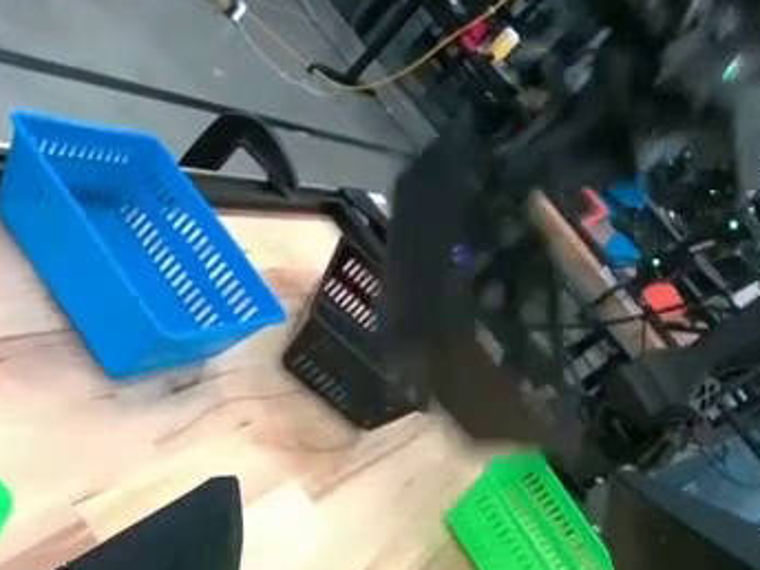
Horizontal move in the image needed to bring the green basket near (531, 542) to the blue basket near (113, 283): left.
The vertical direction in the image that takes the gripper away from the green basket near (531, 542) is up.
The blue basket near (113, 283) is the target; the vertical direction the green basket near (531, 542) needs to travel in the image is up.
